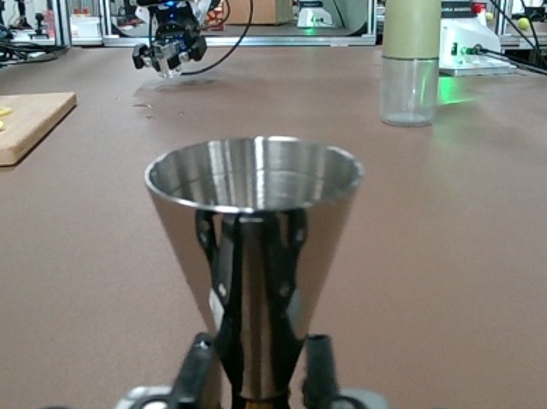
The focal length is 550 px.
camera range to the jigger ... 10 centimeters
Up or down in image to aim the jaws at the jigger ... up
